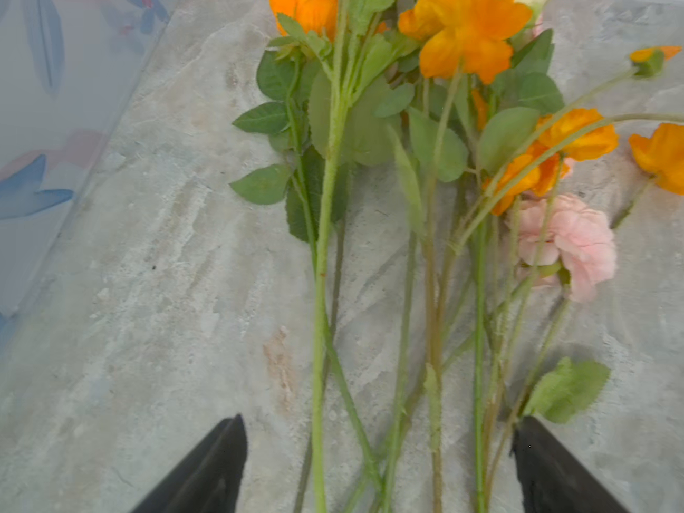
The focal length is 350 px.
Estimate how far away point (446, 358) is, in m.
0.25
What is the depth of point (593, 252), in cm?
23.3
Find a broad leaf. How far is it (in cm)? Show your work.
Location: (262, 186)
Edge pixels: (239, 194), (288, 179)
Size in pixels = √((288 - 239)² + (194 - 179)²) = 51 px
True size ≈ 4.2 cm
Distance from the camera = focal length × true size / size in pixels = 350 × 4.2 / 51 = 28.8 cm
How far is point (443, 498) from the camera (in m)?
0.23
